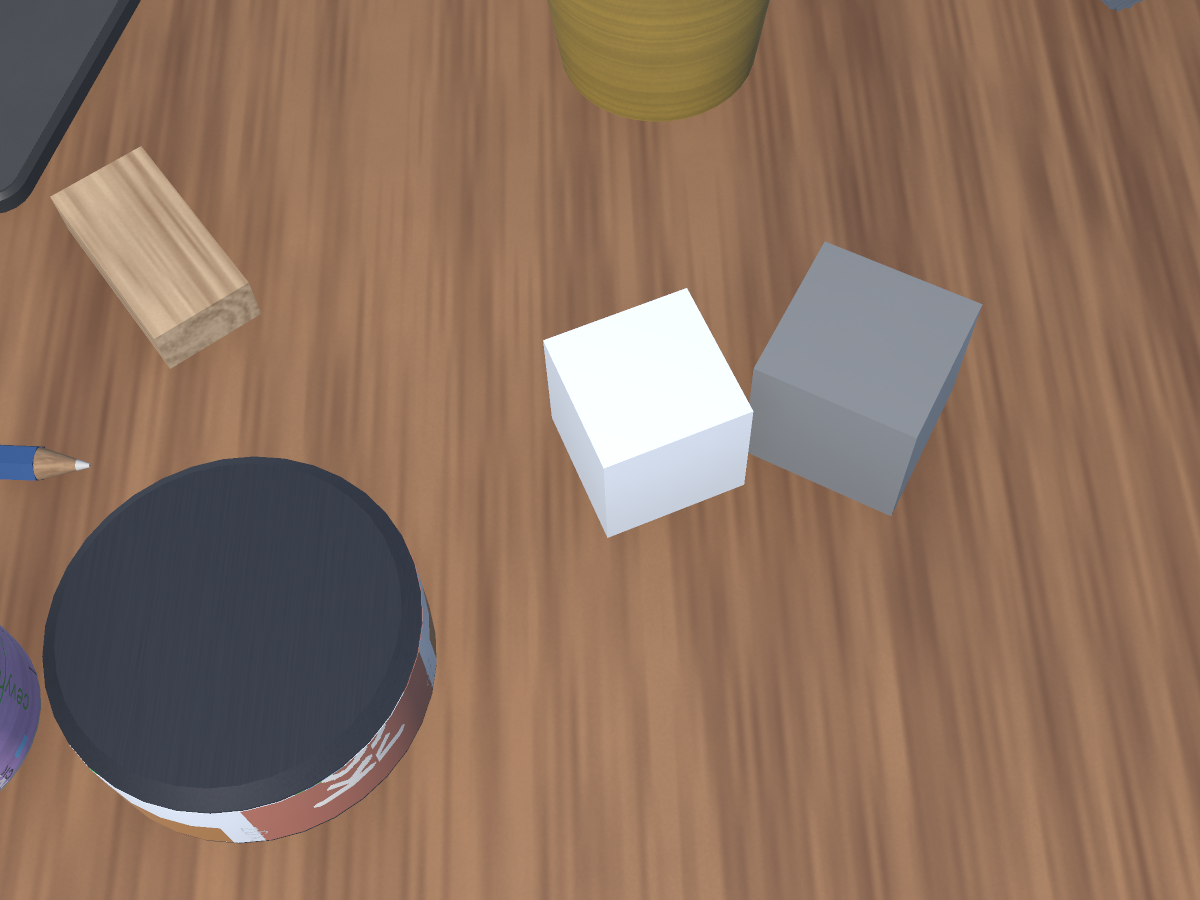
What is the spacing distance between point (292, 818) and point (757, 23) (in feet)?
0.815

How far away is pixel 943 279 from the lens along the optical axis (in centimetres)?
41.2

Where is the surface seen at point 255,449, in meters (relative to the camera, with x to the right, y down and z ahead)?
(-0.090, 0.000, 0.393)

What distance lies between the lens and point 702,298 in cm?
41.1

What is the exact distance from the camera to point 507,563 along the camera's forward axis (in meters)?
0.375

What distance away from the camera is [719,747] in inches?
13.85

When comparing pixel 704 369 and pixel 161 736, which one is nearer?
pixel 161 736

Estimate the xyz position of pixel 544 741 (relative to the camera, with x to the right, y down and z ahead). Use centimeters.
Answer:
(-1.3, 6.9, 35.4)

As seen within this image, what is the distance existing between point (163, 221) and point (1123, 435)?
0.860ft

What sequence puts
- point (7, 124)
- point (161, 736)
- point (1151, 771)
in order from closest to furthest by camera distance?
point (161, 736) → point (1151, 771) → point (7, 124)

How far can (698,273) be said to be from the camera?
1.362 feet

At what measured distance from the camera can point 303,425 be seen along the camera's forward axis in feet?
1.299

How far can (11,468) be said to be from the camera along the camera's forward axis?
0.383m

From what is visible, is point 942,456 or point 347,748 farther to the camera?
point 942,456

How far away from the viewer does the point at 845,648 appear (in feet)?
1.189

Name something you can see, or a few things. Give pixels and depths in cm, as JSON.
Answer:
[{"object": "cube", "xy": [648, 411], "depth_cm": 35.1}]

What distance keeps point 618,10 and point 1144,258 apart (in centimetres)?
15.9

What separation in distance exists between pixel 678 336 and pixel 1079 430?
11.1 cm
